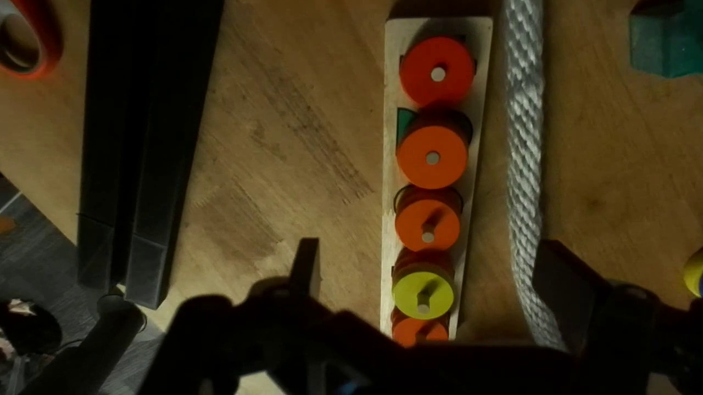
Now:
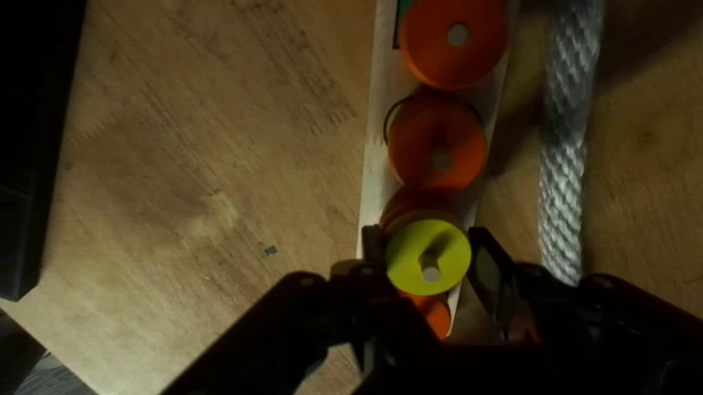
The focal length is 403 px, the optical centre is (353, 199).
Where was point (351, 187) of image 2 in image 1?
[372, 238]
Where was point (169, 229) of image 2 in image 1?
[250, 264]
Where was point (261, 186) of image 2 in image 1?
[310, 237]
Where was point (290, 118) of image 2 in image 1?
[329, 194]
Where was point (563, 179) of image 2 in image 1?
[524, 237]
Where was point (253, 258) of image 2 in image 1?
hidden
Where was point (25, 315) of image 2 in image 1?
[159, 318]
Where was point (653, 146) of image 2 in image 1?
[600, 210]
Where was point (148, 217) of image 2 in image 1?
[236, 256]
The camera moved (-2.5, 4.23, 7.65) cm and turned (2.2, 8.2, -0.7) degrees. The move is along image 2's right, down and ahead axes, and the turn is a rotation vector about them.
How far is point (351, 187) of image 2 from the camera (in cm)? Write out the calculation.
In image 1: (372, 238)
Lens distortion: small
Without the rotation = (372, 238) rotated by (-2.2, -8.2, 0.7) degrees = (314, 254)
Disparity in y = 254 - 187 = 67 px
Pixels from centre = 254 - 199 = 55 px
Depth = (focal length × move down - pixels from centre × move ahead) / disparity = (403 × 4.23 - 55 × 7.65) / 67 = (1704.69 - 420.75) / 67 = 1283.94 / 67 = 19.2 cm
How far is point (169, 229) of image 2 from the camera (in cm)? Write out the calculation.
In image 1: (250, 264)
Lens distortion: small
Without the rotation = (250, 264) rotated by (-2.2, -8.2, 0.7) degrees = (184, 282)
Disparity in y = 282 - 229 = 53 px
Pixels from centre = 282 - 199 = 83 px
Depth = (focal length × move down - pixels from centre × move ahead) / disparity = (403 × 4.23 - 83 × 7.65) / 53 = (1704.69 - 634.95) / 53 = 1069.74 / 53 = 20.2 cm
